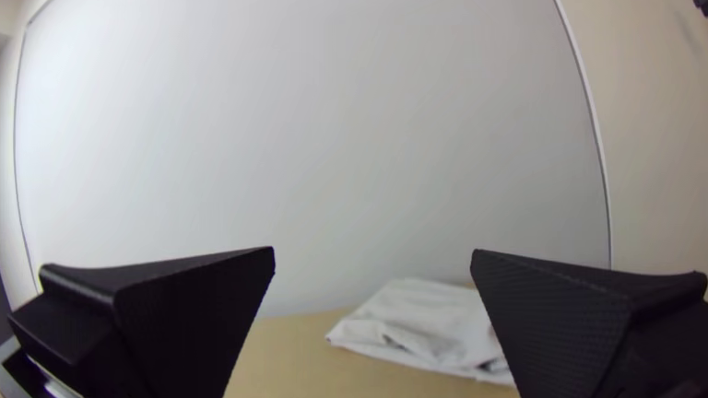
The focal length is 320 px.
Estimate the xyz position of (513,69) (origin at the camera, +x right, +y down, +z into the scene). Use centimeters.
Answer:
(33.2, -26.8, 56.1)

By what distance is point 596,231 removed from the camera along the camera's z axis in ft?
1.88

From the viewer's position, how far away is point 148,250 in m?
0.64

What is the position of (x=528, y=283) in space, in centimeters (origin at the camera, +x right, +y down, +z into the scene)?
(4.4, 2.2, 7.0)

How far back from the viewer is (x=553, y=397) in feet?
0.18

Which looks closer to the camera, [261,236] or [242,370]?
[242,370]

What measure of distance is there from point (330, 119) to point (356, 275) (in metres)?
0.30

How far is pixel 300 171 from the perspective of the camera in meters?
0.60

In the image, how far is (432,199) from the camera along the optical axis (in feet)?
1.94

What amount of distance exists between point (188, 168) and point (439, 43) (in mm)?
587

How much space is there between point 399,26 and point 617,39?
59.3 cm

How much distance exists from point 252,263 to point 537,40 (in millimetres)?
732

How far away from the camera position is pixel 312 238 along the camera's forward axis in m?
0.61

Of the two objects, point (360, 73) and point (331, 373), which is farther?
point (360, 73)

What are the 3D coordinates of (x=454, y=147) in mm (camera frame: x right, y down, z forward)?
(191, -97, 582)

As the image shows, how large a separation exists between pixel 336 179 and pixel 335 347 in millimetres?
307

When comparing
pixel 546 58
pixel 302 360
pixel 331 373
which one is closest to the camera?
pixel 331 373

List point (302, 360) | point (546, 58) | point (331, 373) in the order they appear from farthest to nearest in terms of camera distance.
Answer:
point (546, 58), point (302, 360), point (331, 373)

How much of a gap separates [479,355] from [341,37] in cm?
59.5

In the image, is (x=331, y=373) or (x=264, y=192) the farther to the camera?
(x=264, y=192)

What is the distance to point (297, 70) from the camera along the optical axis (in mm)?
588

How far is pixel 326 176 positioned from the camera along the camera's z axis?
0.60 metres

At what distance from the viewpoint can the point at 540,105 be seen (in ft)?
1.84
